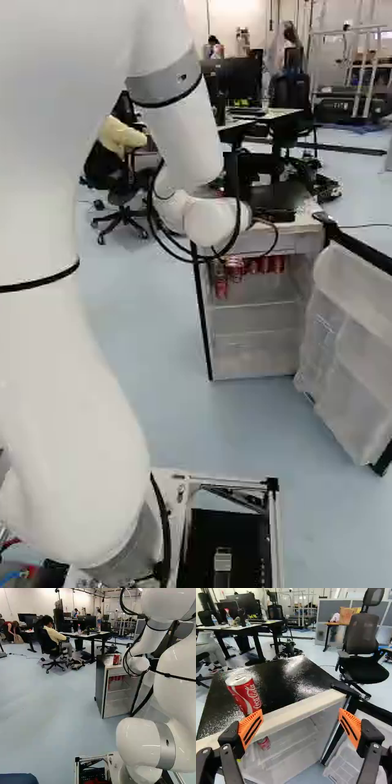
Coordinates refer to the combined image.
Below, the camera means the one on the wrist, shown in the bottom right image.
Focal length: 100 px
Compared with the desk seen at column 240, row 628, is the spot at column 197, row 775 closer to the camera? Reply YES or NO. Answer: YES
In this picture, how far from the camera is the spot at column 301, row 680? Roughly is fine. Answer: 40 centimeters
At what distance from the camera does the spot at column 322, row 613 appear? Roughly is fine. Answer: 283 centimeters
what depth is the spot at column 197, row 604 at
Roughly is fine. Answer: 426 centimeters
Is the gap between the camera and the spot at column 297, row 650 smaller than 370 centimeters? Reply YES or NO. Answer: YES
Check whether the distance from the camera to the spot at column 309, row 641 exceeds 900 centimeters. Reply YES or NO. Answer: NO
